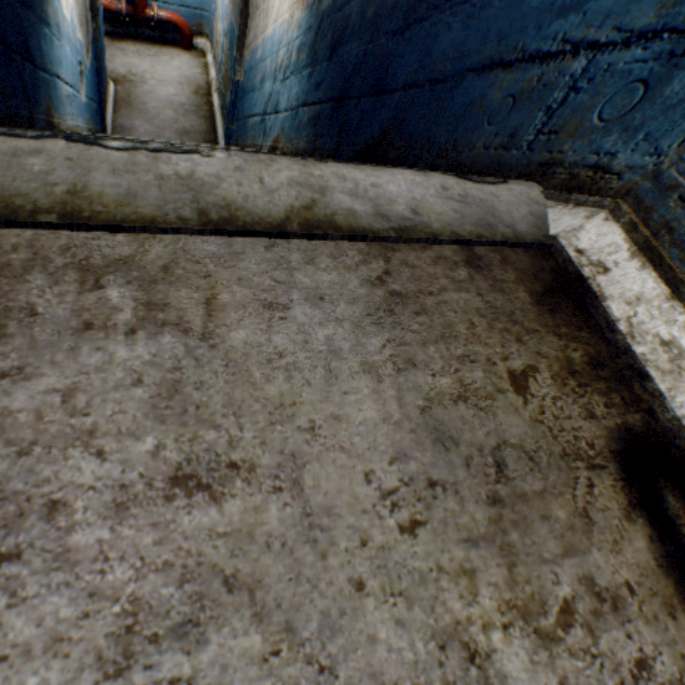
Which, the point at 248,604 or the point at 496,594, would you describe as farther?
the point at 496,594

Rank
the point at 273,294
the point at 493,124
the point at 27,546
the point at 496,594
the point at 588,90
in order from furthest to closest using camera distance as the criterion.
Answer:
the point at 493,124, the point at 588,90, the point at 273,294, the point at 496,594, the point at 27,546

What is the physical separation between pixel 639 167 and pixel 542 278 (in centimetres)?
34

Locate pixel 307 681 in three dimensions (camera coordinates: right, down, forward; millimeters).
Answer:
(-45, 402, 613)

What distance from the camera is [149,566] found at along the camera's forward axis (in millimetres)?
616

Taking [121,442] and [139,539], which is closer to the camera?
[139,539]

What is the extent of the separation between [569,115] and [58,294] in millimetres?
1343

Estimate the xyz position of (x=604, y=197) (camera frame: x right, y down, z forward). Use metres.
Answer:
(0.67, -0.38, 1.22)

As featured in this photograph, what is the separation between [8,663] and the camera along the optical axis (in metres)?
0.53

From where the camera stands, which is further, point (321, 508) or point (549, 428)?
point (549, 428)

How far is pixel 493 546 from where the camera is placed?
78 centimetres

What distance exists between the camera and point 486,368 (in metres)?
0.97

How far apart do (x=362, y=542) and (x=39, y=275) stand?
678mm

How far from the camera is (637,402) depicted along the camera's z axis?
1055mm

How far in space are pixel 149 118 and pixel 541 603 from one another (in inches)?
305

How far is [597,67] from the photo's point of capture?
120cm

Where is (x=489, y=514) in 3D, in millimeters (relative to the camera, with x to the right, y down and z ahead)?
(232, 269, 807)

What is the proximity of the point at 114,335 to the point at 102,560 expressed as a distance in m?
0.33

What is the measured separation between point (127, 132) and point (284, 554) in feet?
24.0

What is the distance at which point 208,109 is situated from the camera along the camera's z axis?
286 inches

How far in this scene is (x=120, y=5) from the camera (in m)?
7.17

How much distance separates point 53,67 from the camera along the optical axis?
2859 mm

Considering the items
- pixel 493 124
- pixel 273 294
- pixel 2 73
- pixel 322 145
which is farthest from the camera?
pixel 322 145
